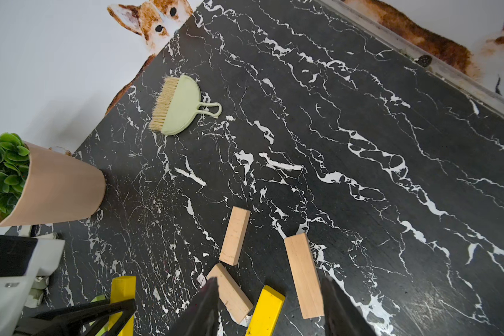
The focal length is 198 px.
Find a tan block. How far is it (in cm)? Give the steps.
Position in the image: (302, 276)
Edges: (293, 279), (316, 273)
Apparent span = sqrt((316 - 293)**2 + (279 - 273)**2) = 24 px
Real span ~ 3.0 cm
Distance from the camera = focal length * real span / apparent span = 198 * 3.0 / 24 = 24.8 cm
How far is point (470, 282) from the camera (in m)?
0.204
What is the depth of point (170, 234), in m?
0.345
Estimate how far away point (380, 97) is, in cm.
27.1
